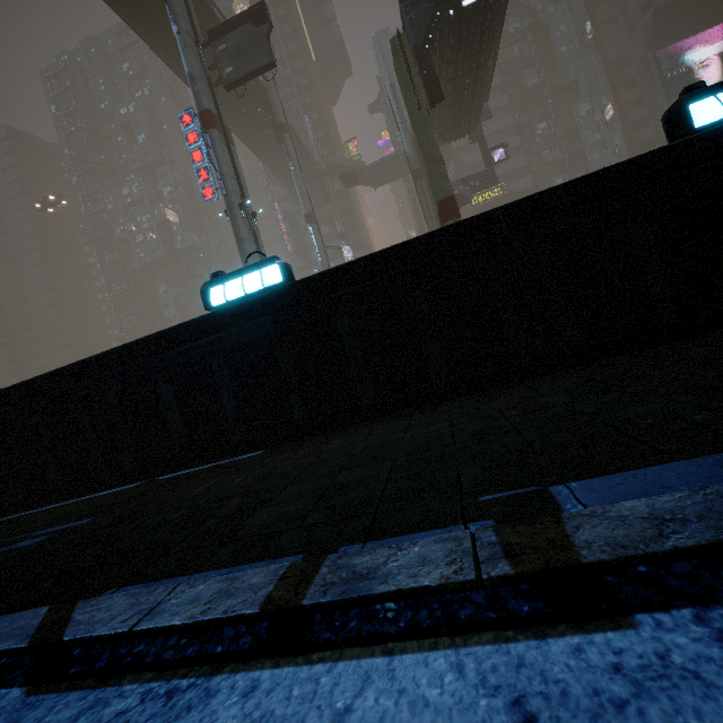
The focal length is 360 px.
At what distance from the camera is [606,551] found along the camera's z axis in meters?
0.98

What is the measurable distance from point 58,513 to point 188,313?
238 ft

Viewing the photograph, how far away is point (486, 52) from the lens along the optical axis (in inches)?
834

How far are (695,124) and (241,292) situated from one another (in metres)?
5.37

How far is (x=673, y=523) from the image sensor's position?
1011 millimetres

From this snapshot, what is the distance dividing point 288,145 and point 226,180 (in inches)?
740

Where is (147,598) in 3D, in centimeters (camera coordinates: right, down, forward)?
(-89, 98, 150)

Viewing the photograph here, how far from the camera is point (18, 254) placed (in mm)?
76000

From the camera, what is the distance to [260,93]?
3578cm

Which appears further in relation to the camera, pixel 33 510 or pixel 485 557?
pixel 33 510

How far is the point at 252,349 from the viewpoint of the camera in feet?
15.5

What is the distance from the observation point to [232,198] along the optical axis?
1912 cm

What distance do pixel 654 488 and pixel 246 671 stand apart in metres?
1.41

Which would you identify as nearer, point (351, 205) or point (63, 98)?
point (351, 205)

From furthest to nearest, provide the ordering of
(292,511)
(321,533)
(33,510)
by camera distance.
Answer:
(33,510) > (292,511) > (321,533)

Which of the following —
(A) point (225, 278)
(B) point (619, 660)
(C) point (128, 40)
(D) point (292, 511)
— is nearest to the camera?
(B) point (619, 660)

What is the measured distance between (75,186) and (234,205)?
255ft

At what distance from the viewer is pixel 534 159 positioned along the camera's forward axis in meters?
53.0

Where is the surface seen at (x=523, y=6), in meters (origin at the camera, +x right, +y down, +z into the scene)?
(22.59, -49.51, 50.38)

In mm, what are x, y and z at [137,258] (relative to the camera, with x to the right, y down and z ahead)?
(-41212, -18997, 66438)

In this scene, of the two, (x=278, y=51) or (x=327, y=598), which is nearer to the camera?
(x=327, y=598)

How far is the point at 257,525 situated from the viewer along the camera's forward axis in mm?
2029

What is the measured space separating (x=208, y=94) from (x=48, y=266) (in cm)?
7979
